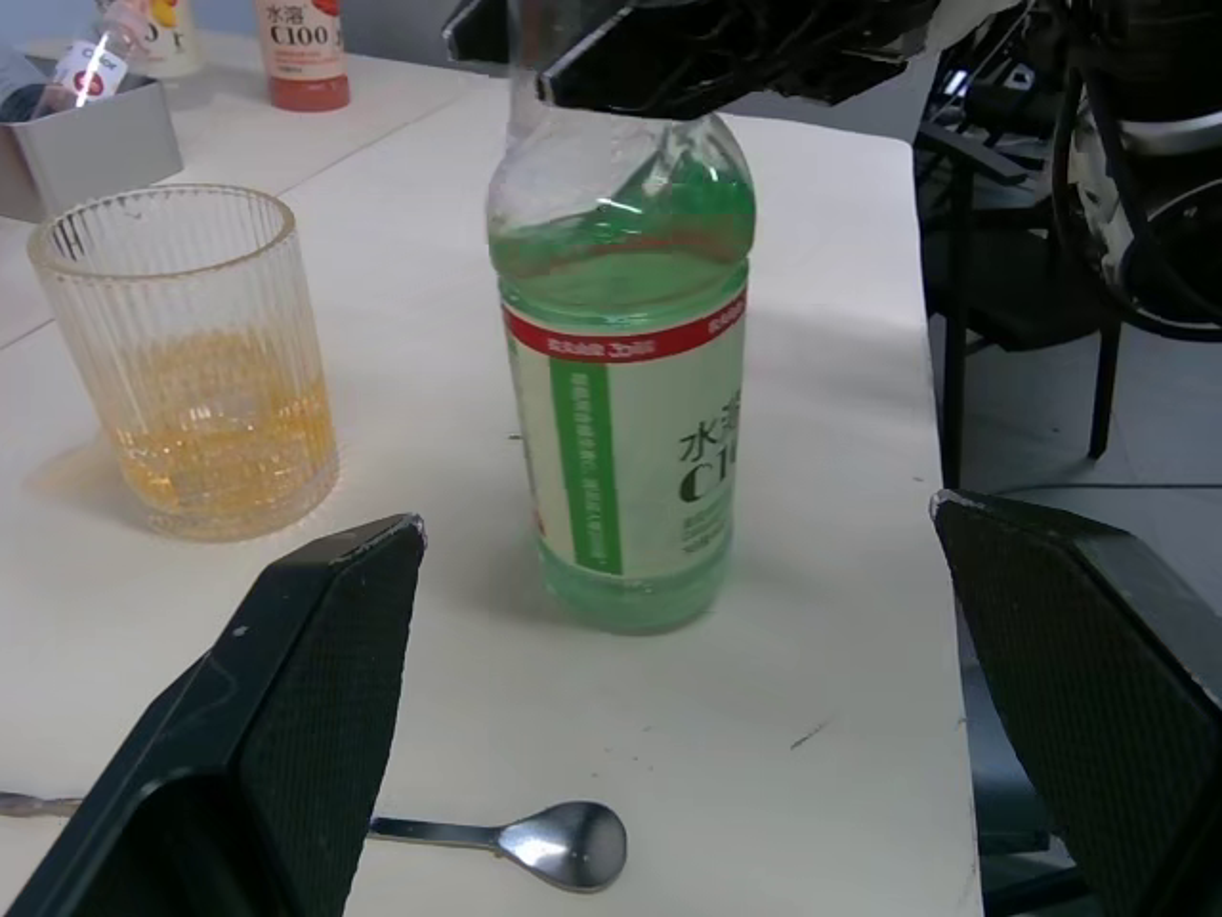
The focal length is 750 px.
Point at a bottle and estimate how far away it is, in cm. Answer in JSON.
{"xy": [298, 33], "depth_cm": 54.6}
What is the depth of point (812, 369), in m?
0.350
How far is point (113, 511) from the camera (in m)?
0.252
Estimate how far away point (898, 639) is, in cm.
23.0
